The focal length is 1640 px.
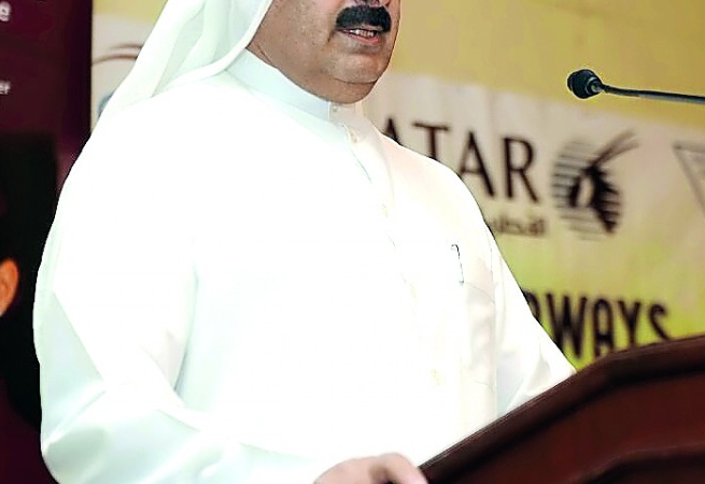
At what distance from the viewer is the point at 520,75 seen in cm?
458

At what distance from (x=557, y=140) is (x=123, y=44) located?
1363mm

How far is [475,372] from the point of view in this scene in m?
2.28

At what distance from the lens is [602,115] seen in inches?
184

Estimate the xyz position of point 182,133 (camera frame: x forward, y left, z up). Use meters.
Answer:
(2.31, 0.24, 0.15)

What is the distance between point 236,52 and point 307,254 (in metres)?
0.40

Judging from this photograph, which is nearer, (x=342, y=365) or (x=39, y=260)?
(x=342, y=365)

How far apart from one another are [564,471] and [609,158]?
10.9ft

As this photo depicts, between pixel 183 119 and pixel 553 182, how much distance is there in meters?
2.31

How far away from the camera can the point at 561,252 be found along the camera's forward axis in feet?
14.8

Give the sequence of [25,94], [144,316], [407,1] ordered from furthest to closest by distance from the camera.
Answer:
1. [407,1]
2. [25,94]
3. [144,316]

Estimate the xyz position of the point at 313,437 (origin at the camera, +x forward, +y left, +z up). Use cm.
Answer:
(207, 5, -24)

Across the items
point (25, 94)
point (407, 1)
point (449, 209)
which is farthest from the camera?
point (407, 1)

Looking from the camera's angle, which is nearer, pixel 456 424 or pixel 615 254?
pixel 456 424

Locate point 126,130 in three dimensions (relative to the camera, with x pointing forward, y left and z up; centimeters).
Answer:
(228, 31, 15)

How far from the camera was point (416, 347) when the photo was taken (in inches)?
86.3

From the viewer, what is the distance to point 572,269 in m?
4.54

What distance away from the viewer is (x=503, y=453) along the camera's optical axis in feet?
4.81

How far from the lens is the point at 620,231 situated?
4672mm

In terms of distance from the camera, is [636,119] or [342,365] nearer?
[342,365]

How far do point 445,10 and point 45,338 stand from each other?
2.67 meters

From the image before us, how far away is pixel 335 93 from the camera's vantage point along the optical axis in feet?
8.12

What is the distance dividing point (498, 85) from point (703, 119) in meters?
0.78
